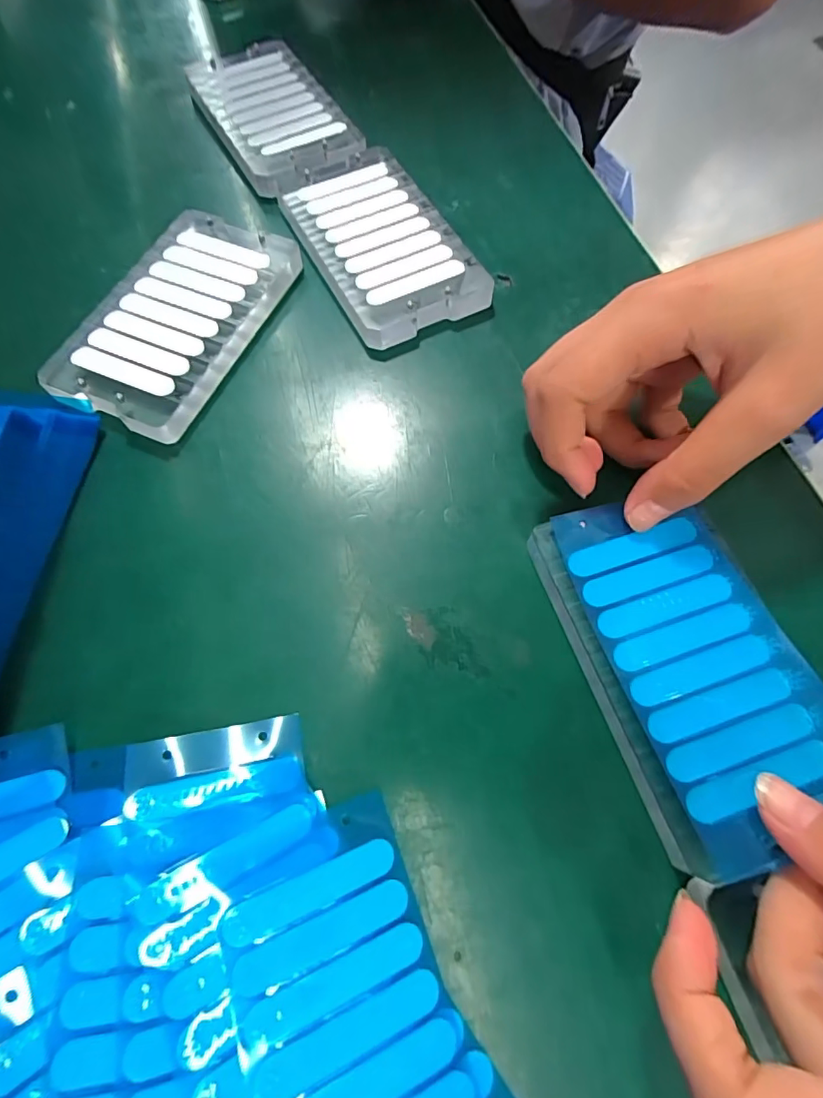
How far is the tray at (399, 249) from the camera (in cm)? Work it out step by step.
Edges: (335, 164), (437, 325)
True size ≈ 9.9 cm
Size in the image = √((437 − 335)² + (325 − 164)²) = 191 px
Focal length ≈ 490 px
Distance from the camera = focal length × true size / size in the image = 490 × 9.9 / 191 = 25.4 cm
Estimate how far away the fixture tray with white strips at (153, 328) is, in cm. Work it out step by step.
Edges: (274, 233), (130, 430)
True size ≈ 11.7 cm
Size in the image = √((274 − 130)² + (430 − 233)²) = 244 px
Distance from the camera = focal length × true size / size in the image = 490 × 11.7 / 244 = 23.5 cm
